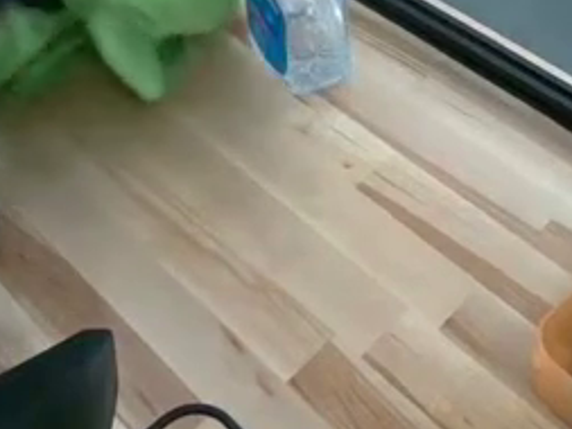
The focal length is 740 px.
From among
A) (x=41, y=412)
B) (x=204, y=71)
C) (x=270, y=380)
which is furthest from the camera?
(x=204, y=71)

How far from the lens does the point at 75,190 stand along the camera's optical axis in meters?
0.547

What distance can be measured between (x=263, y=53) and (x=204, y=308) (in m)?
0.212

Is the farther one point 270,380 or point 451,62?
point 451,62

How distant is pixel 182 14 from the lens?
57.6cm

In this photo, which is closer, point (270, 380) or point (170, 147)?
point (270, 380)

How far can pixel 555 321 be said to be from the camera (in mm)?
388

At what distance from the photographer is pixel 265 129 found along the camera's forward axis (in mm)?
558

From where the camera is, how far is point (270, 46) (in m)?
0.555

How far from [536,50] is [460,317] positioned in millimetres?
1374

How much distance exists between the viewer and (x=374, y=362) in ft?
1.480

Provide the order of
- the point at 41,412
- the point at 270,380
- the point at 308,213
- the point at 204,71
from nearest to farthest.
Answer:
1. the point at 41,412
2. the point at 270,380
3. the point at 308,213
4. the point at 204,71

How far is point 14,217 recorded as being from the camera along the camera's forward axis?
0.539m

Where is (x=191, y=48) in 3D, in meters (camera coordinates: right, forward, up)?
(-0.078, 0.614, 0.137)

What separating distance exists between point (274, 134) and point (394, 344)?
189mm

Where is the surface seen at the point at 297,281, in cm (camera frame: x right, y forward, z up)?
(0.8, 48.7, -4.4)

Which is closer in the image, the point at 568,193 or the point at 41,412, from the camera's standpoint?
the point at 41,412

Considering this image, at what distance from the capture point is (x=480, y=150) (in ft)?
1.733

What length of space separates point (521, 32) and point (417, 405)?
1.471 m

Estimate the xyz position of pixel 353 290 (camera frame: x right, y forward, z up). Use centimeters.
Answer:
(4.5, 47.9, -4.9)

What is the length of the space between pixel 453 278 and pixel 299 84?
0.191 m

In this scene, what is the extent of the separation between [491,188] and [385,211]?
7.6 cm

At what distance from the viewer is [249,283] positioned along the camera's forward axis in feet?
1.608
